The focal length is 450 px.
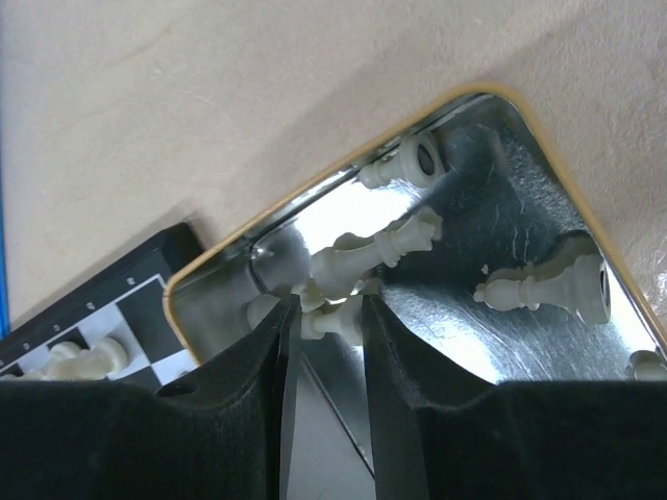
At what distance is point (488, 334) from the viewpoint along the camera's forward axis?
0.493 ft

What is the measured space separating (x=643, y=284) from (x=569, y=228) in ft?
0.089

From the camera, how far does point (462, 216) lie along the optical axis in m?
0.143

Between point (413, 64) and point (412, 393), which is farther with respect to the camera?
point (413, 64)

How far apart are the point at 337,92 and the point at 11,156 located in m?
0.177

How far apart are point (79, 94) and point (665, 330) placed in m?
0.236

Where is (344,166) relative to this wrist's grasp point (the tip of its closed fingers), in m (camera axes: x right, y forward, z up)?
(0.005, 0.002, 0.045)

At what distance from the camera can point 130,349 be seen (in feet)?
0.664

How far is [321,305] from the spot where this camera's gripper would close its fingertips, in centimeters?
0.8

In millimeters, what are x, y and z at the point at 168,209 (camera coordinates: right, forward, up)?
(-71, 194, 17)

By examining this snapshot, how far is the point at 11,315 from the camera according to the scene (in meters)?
0.262

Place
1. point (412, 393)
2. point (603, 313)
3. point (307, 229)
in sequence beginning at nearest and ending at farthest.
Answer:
1. point (412, 393)
2. point (603, 313)
3. point (307, 229)

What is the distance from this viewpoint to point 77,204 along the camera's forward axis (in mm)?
215

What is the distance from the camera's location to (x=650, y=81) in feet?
0.385

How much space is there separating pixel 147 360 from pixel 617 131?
196 mm

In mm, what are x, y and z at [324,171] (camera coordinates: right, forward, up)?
(-3, 153, 26)

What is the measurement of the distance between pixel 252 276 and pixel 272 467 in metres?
0.102

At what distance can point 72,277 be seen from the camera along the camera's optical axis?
231mm

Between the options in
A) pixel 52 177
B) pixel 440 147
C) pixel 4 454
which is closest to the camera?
pixel 4 454

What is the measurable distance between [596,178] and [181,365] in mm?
169

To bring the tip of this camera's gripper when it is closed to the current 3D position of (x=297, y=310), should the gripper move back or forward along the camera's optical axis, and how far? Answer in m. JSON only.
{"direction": "back", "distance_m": 0.018}

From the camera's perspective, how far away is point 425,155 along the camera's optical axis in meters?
0.136

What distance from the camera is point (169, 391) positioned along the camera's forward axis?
0.237 ft

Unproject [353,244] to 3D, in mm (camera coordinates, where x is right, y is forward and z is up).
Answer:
(7, 153, 2)

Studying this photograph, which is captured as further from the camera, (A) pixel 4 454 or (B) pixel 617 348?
(B) pixel 617 348

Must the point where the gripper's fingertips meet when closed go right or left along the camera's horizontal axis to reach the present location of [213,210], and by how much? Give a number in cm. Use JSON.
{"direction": "left", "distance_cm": 4.8}
